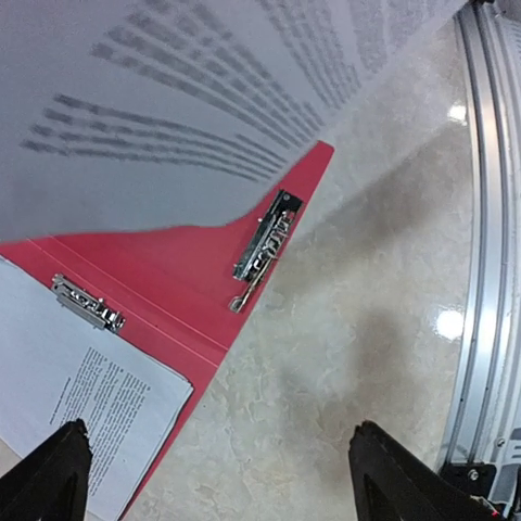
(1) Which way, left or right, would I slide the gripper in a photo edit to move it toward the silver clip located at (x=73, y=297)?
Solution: left
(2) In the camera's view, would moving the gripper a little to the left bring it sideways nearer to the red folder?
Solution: yes
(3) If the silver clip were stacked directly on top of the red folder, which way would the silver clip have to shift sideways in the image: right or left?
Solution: right
